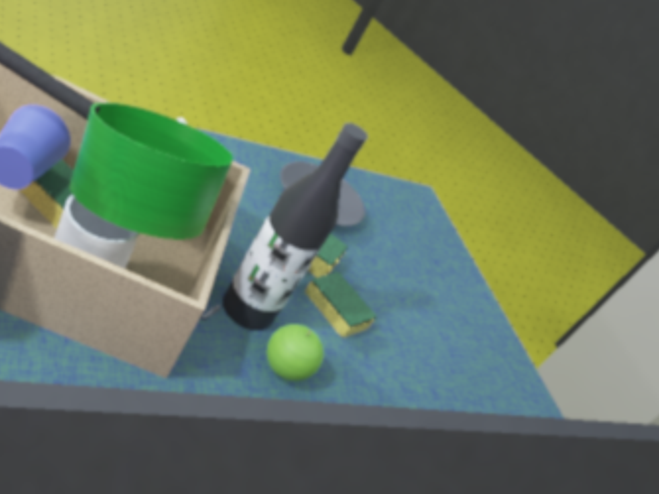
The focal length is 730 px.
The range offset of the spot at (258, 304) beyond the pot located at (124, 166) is 157 mm.
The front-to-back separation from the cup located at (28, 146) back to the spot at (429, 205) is 628 mm.
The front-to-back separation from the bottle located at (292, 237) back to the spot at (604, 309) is 1313 mm.
